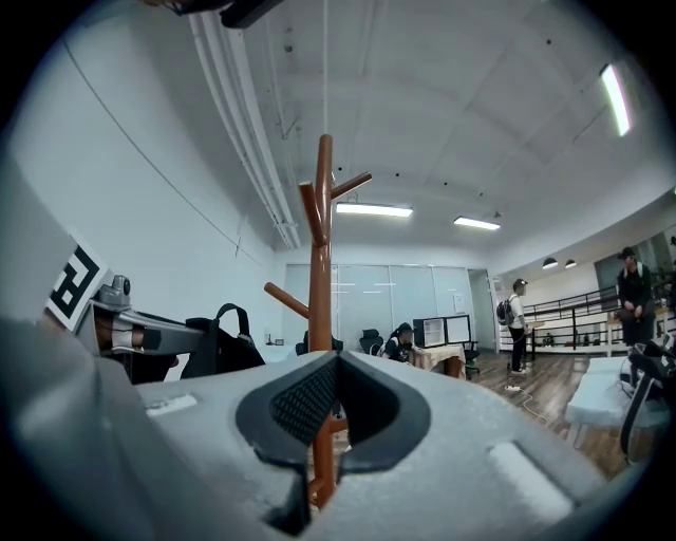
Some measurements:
Question: How far does the camera sit from the spot at (439,268) in feet? Round it. Answer in JSON.
Answer: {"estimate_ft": 11}

Question: Find a stand and give the pixel. Answer in JSON.
Answer: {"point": [322, 244]}

Question: How much extra depth does the spot at (370,188) have over the spot at (222,174) in feet? Round it. Answer in JSON.
Answer: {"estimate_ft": 5}

